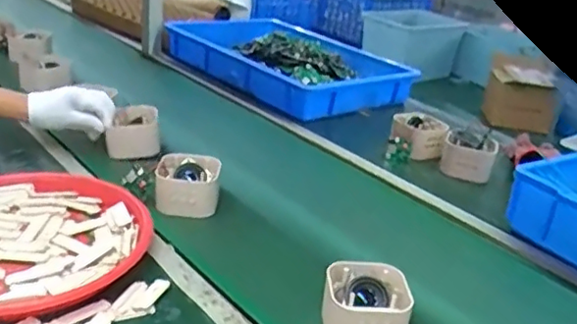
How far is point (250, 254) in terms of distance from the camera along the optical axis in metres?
0.888

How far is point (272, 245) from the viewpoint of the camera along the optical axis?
88.8cm

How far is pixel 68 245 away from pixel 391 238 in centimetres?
49.0

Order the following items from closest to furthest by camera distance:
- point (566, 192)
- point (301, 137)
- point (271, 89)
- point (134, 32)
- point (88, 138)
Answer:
point (566, 192) < point (88, 138) < point (301, 137) < point (271, 89) < point (134, 32)

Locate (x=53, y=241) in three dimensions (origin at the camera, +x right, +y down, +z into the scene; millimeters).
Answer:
(-291, 98, 751)

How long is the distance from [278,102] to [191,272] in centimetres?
65.9

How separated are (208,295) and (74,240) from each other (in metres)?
0.189

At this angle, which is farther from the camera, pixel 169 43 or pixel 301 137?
pixel 169 43

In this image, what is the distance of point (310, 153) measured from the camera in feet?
3.735

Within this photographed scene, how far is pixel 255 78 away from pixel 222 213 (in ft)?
1.764

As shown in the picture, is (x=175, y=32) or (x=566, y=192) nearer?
(x=566, y=192)

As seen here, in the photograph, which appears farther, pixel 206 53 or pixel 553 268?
pixel 206 53

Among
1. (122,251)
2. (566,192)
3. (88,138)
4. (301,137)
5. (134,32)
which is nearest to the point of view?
(122,251)

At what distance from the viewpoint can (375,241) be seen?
0.982m

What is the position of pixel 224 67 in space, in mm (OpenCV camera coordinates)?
(-150, -221, 1416)

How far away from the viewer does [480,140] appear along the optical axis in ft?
3.578

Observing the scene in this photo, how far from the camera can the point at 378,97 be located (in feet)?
4.490

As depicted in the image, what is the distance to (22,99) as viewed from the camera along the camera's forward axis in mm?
961

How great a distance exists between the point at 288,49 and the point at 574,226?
0.797m

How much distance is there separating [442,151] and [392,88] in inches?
12.31

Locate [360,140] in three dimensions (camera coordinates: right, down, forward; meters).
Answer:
(0.161, -0.047, 1.355)

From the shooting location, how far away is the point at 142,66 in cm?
147.9

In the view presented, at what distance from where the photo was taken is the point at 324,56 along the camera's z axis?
4.578ft
